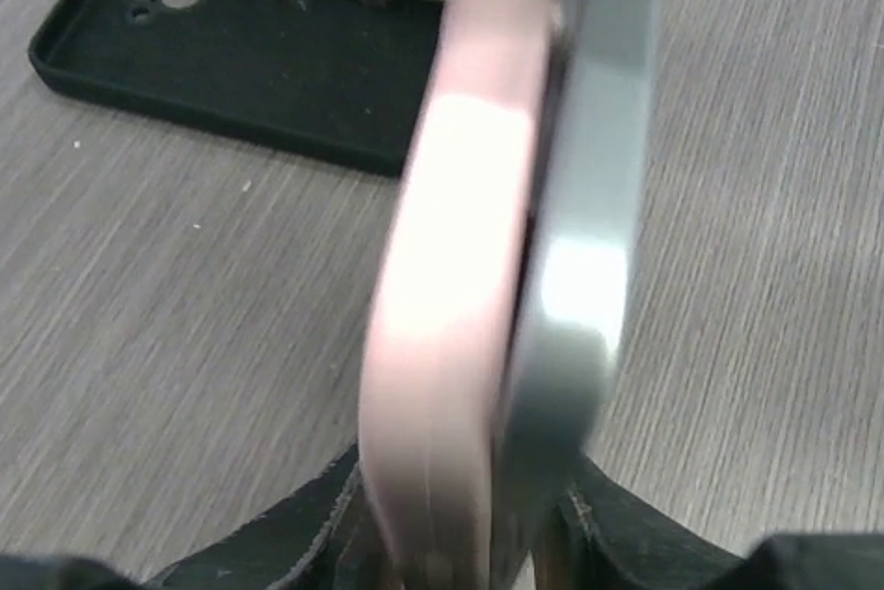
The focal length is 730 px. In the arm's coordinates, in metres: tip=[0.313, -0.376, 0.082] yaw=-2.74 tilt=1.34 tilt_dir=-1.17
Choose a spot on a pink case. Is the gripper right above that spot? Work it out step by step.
Pink case: pixel (442, 311)
Going straight down, the gripper lands at: (467, 437)
Error right in the image: about 0.000 m
Error up in the image: about -0.022 m, ignoring height (the point only appears above the landing spot because of the viewpoint)
Image right, in the arm's axes = (cos(yaw), sin(yaw)) = (cos(-2.74), sin(-2.74)) = (-0.920, -0.391)
Image up, in the arm's axes = (-sin(yaw), cos(yaw)) = (0.391, -0.920)
Move = error right * image right + error up * image up = 0.000 * (-0.920, -0.391) + (-0.022) * (0.391, -0.920) = (-0.009, 0.020) m
New position = tip + move = (0.313, -0.376) + (-0.009, 0.020) = (0.304, -0.356) m
Distance to move = sqrt((-0.009)^2 + 0.020^2) = 0.022 m
Lined up (within 0.02 m)? 0.022 >= 0.02, so no
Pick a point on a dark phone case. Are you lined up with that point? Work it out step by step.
Dark phone case: pixel (319, 79)
Going straight down, the gripper lands at: (467, 437)
Error right in the image: about -0.055 m
Error up in the image: about 0.155 m
Image right, in the arm's axes = (cos(yaw), sin(yaw)) = (cos(-2.74), sin(-2.74)) = (-0.920, -0.391)
Image up, in the arm's axes = (-sin(yaw), cos(yaw)) = (0.391, -0.920)
Move = error right * image right + error up * image up = -0.055 * (-0.920, -0.391) + 0.155 * (0.391, -0.920) = (0.111, -0.121) m
New position = tip + move = (0.313, -0.376) + (0.111, -0.121) = (0.424, -0.497) m
Distance to move = sqrt(0.111^2 + (-0.121)^2) = 0.164 m
Lined up (within 0.02 m)? 0.164 >= 0.02, so no
